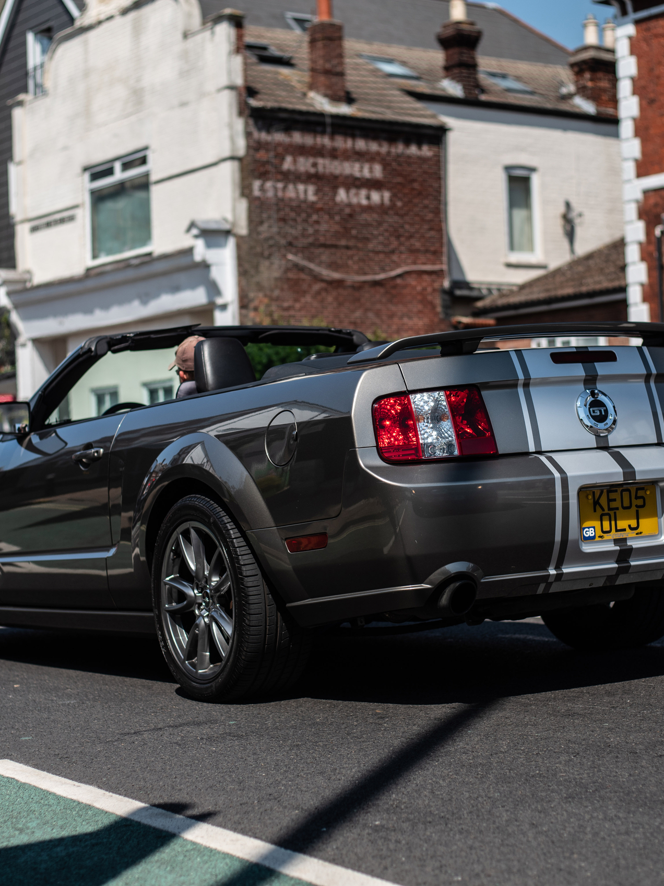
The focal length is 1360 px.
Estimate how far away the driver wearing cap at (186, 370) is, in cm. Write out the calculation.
Endpoints: (188, 336), (181, 397)
Physical size ~ 30.6 cm
Apparent size = sqrt((188 - 181)**2 + (397 - 336)**2) = 61 px
Distance = focal length * physical size / apparent size = 1360 * 30.6 / 61 = 682.2 cm
